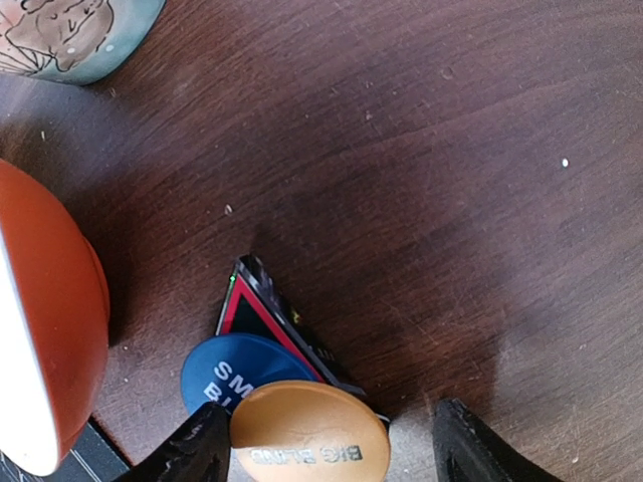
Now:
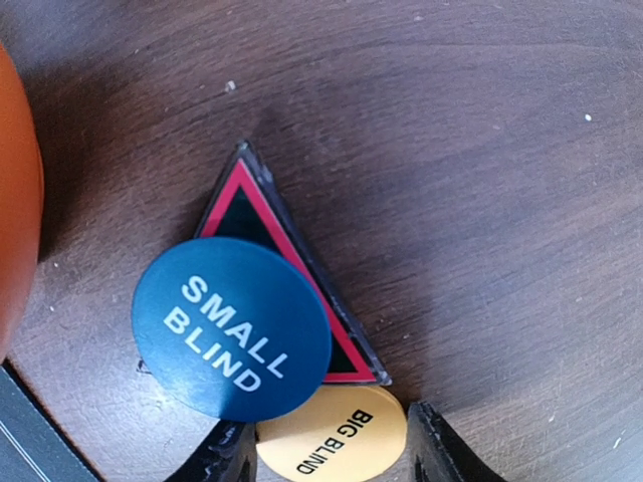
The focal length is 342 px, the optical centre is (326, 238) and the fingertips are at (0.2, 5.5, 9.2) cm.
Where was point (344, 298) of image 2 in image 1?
[342, 369]
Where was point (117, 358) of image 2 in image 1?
[178, 417]
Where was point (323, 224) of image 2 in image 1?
[316, 312]
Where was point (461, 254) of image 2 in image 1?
[443, 324]
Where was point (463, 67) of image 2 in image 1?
[419, 153]
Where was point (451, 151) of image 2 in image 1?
[418, 235]
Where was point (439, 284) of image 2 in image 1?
[426, 352]
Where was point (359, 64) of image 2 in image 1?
[324, 174]
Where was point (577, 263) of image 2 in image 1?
[573, 313]
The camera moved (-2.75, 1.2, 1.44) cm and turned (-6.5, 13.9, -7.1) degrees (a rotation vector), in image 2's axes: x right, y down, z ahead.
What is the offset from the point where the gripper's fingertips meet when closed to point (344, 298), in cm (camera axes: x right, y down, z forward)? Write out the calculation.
Match in image 1: (342, 369)
Lens distortion: small
Without the rotation = (342, 369) rotated by (6.5, -13.9, 7.1) degrees = (245, 324)
Parallax in x = 245 - 344 = -99 px
Pixels from centre = 245 - 326 = -81 px
Depth = (focal length * move right - pixels from centre * move ahead) / parallax = (342 * (-2.75) - (-81) * 1.44) / (-99) = (-940.5 - (-116.64)) / (-99) = -823.86 / (-99) = 8.3 cm
Right of the camera = (x - centre x) * depth / focal length = (344 - 326) * 8.3 / 342 = 0.4 cm
Down from the camera = (y - centre y) * depth / focal length = (298 - 238) * 8.3 / 342 = 1.5 cm
From the fingertips = (right, down, depth) - fingertips = (0.4, 1.5, 8.3) - (0.2, 5.5, 9.2) = (0.2, -4.0, -0.9) cm
Between the fingers? no
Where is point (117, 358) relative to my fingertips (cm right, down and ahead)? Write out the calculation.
Match in image 1: (178, 417)
Lens distortion: noticeable, but triangulation still works here
Without the rotation = (178, 417) rotated by (6.5, -13.9, 7.1) degrees = (55, 367)
Parallax in x = 55 - 117 = -62 px
Pixels from centre = 55 - 326 = -271 px
Depth = (focal length * move right - pixels from centre * move ahead) / parallax = (342 * (-2.75) - (-271) * 1.44) / (-62) = (-940.5 - (-390.24)) / (-62) = -550.26 / (-62) = 8.9 cm
Right of the camera ≈ -6.6 cm
Down from the camera ≈ 3.8 cm
From the fingertips = (right, down, depth) - fingertips = (-6.6, 3.8, 8.9) - (0.2, 5.5, 9.2) = (-6.8, -1.7, -0.3) cm
Between the fingers? no
